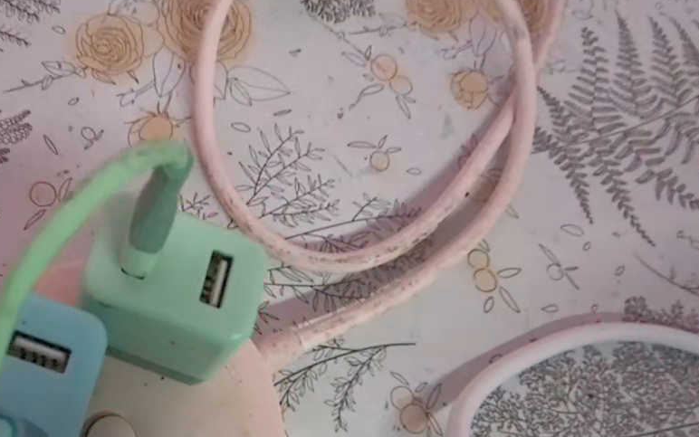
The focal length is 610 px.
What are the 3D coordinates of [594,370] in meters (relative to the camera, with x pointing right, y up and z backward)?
(0.085, -0.055, -0.259)

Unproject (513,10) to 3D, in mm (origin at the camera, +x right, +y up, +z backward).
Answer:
(58, 74, -273)

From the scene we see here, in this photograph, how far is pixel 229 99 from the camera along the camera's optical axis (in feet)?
0.776

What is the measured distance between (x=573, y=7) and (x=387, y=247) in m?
0.160

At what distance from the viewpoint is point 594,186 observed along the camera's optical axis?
0.959 feet

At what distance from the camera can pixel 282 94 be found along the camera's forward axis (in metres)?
0.246

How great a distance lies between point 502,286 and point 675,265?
7.9 cm

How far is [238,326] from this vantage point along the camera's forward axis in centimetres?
12.1

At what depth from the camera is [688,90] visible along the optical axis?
335mm

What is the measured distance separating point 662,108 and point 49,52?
0.266m

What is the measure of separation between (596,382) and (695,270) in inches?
2.77

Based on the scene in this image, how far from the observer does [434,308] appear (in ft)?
0.786

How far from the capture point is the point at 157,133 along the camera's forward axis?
0.218 m

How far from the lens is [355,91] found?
261 mm

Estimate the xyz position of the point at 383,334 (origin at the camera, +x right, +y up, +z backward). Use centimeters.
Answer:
(0.9, -3.9, -22.7)

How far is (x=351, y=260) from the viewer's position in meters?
0.225
